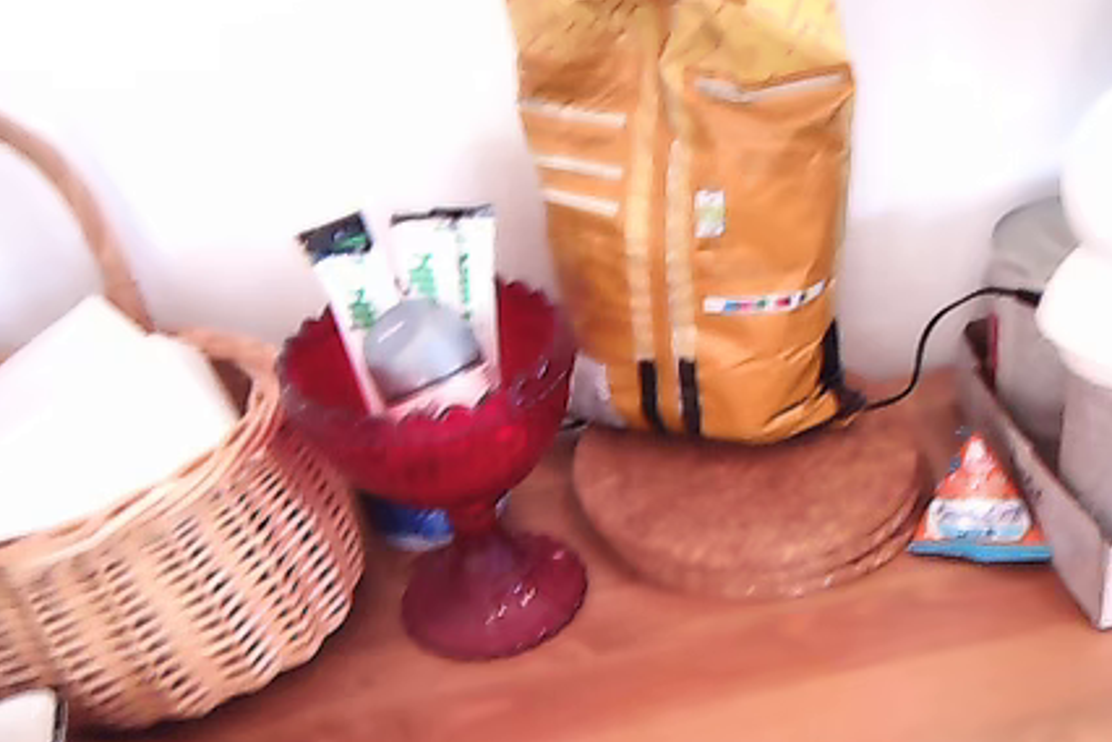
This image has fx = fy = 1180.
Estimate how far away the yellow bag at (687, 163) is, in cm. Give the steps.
Actual size ≈ 14.2 cm
Edge pixels: (543, 186), (850, 138)
Size in the image = √((850 − 543)² + (186 − 138)²) = 311 px
Distance from the camera = focal length × actual size / size in the image = 1180 × 14.2 / 311 = 53.9 cm
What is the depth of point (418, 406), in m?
0.49
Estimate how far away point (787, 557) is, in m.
0.56
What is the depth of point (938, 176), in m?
0.64
